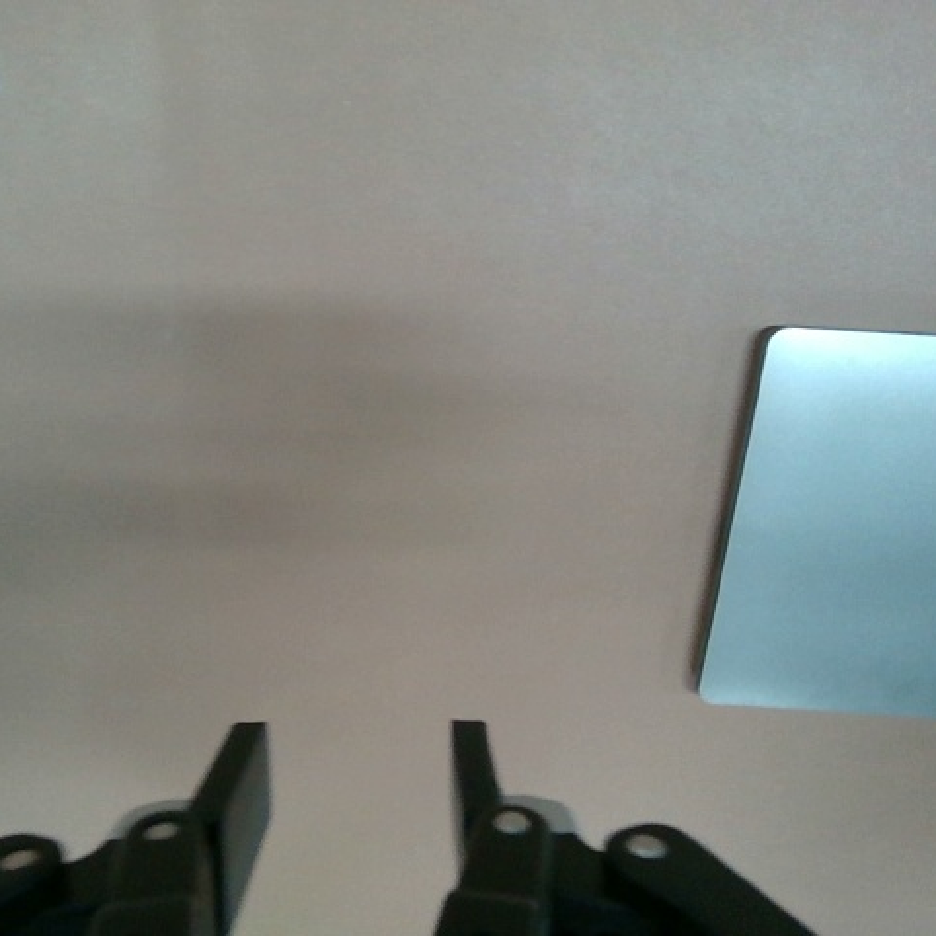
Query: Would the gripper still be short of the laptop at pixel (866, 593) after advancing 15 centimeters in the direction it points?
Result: Yes
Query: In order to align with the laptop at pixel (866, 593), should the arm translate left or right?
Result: Right, no doubt.
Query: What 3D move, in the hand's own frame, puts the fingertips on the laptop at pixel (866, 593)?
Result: Shift 25.6 centimeters right, 2.2 centimeters down and 23.8 centimeters forward.
